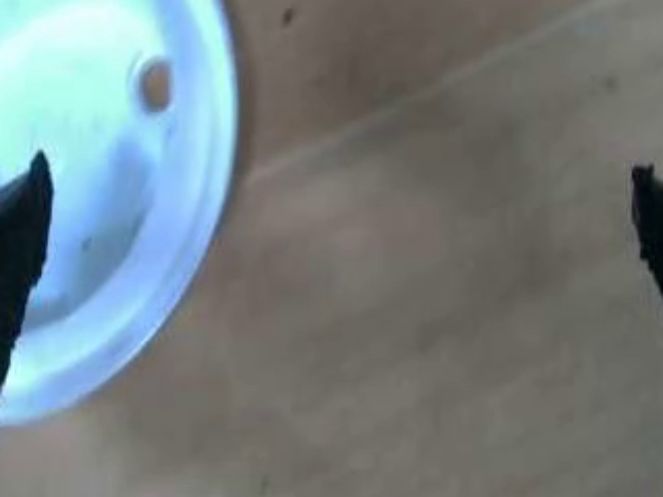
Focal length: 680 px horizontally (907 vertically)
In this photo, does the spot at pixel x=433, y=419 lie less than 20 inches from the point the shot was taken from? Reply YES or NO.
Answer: YES
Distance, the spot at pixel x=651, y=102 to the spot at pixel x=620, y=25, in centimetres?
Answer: It's about 1.6 centimetres.
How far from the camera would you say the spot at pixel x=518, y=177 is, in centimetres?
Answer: Close to 16.3 centimetres.
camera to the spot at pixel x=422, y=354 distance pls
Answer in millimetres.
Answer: 158 millimetres, roughly.
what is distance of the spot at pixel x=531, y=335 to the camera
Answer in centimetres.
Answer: Maybe 15.7 centimetres.
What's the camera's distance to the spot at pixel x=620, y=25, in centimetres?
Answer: Looks like 16.8 centimetres.
